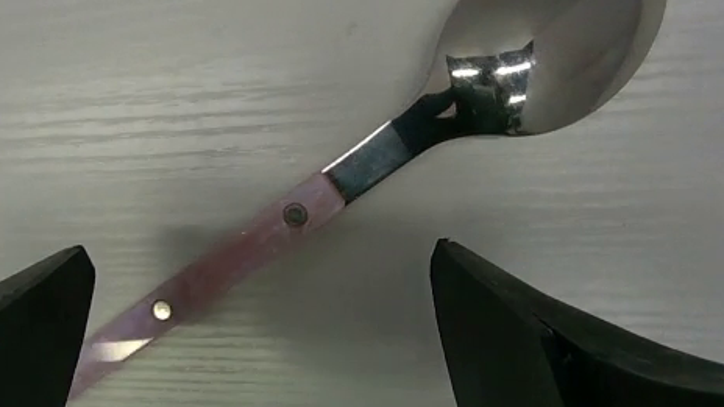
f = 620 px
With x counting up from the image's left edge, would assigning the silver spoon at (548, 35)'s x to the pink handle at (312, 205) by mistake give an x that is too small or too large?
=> too large
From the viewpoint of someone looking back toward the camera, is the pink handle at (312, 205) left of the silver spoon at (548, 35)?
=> no
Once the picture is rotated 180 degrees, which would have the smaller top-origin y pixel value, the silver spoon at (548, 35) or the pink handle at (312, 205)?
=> the pink handle
